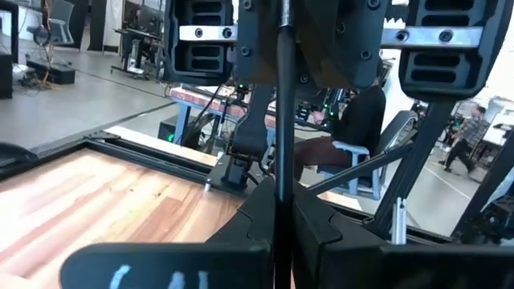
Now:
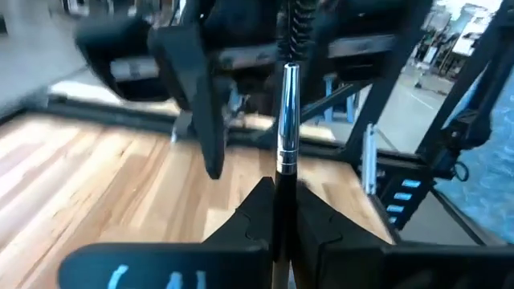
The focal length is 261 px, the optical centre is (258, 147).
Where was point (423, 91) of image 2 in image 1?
[453, 176]
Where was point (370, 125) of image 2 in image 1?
[400, 199]
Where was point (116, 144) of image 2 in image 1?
[154, 186]
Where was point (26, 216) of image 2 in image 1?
[69, 238]
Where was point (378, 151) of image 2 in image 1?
[408, 226]
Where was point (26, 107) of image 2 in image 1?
[86, 142]
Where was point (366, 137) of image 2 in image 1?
[396, 209]
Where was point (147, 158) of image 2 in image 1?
[180, 202]
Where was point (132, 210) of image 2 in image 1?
hidden
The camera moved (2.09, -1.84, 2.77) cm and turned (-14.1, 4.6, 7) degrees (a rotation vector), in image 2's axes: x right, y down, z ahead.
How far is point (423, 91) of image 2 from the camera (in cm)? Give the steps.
In image 1: (453, 176)
Lens distortion: small
Corrected for the turn = (453, 176) rotated by (14.1, -4.6, -7) degrees = (423, 90)
Parallax in y = 90 − 91 = -1 px, too small to triangulate
Depth ≈ 454.9 cm
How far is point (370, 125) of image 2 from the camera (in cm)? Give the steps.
In image 1: (400, 199)
Lens distortion: small
Corrected for the turn = (400, 199) rotated by (14.1, -4.6, -7) degrees = (374, 118)
Parallax in y = 118 − 125 = -7 px, too small to triangulate
Depth ≈ 58.7 cm
